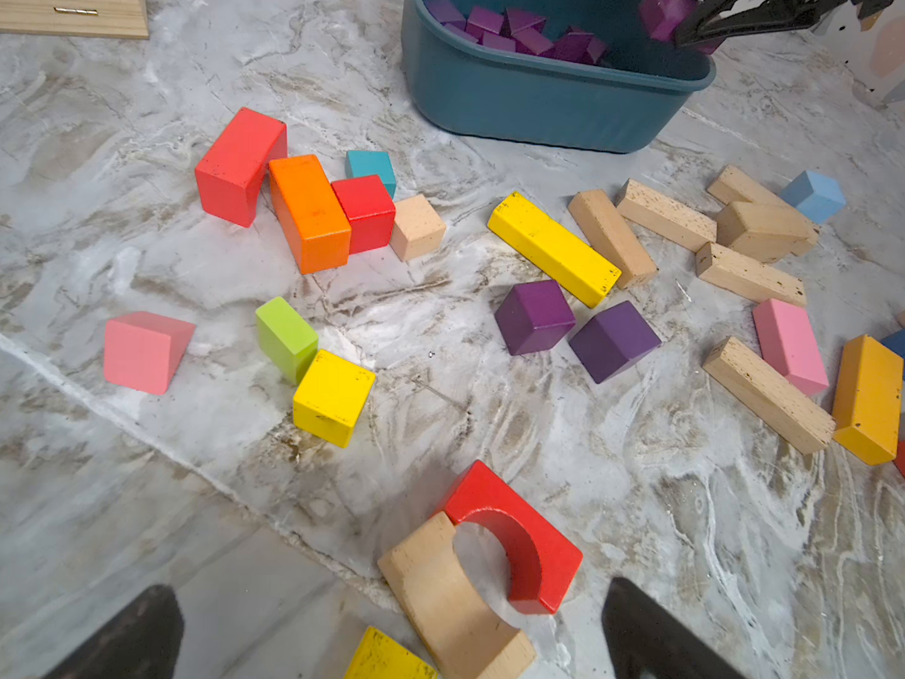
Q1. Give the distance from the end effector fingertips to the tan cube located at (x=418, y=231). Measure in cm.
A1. Around 20.3 centimeters to the tan cube located at (x=418, y=231).

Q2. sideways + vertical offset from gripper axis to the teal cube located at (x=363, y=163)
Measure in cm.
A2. To line the gripper up with the teal cube located at (x=363, y=163) in its own frame, it should move 1.9 centimeters to the left and 7.1 centimeters up.

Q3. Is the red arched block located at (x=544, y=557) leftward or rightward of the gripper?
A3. Confirmed: right.

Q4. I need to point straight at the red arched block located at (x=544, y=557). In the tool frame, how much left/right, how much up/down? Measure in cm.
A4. The in-plane displacement from the gripper axis to the red arched block located at (x=544, y=557) amounts to 6.3 centimeters to the right and 5.9 centimeters down.

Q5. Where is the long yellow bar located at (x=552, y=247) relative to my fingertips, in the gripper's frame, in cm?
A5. Using the gripper's own axes, the move from the fingertips to the long yellow bar located at (x=552, y=247) is 10.5 centimeters to the right, 2.6 centimeters up and 21.9 centimeters forward.

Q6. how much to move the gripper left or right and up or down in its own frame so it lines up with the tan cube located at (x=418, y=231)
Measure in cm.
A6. In the gripper frame, pointing the fingers straight at the tan cube located at (x=418, y=231) calls for a shift of 1.6 centimeters to the right and 3.9 centimeters up.

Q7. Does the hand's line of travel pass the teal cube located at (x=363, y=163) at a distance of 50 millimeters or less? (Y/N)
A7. N.

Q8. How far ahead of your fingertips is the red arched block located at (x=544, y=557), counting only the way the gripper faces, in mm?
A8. About 61 millimeters.

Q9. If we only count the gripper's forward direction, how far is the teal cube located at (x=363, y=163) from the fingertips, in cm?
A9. Estimated 24.3 centimeters.

